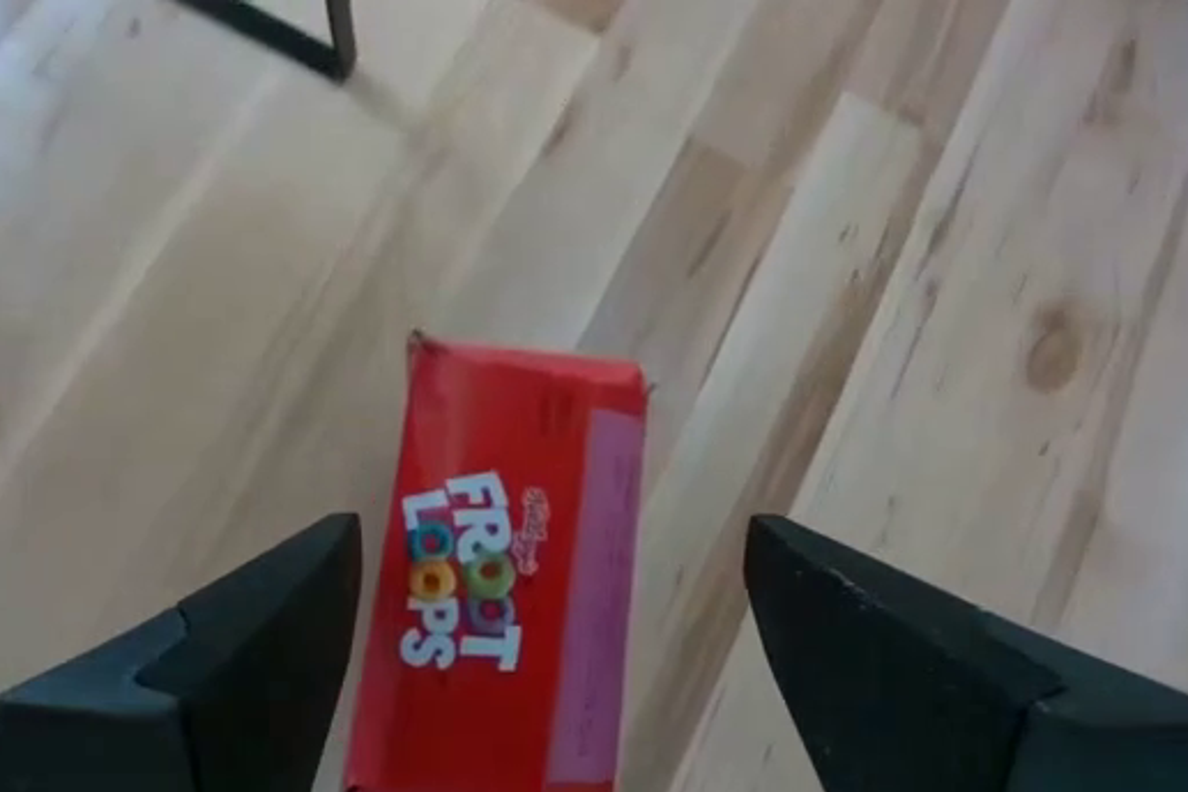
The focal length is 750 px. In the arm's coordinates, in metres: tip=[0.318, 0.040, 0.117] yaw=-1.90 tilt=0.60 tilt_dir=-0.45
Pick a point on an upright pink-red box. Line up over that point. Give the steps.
Upright pink-red box: pixel (496, 583)
Spot straight below the gripper: (559, 552)
Error right in the picture ≈ -0.009 m
Error up in the picture ≈ -0.004 m
Picture right, in the arm's axes = (cos(yaw), sin(yaw)) = (cos(-1.90), sin(-1.90)) = (-0.323, -0.946)
Picture up, in the arm's axes = (-sin(yaw), cos(yaw)) = (0.946, -0.323)
Move = error right × picture right + error up × picture up = -0.009 × (-0.323, -0.946) + (-0.004) × (0.946, -0.323) = (-0.001, 0.010) m
New position = tip + move = (0.318, 0.040) + (-0.001, 0.010) = (0.317, 0.050) m
Length of the move = √((-0.001)² + 0.010²) = 0.010 m
Lined up before the move (within 0.02 m)? 0.010 < 0.02, so yes
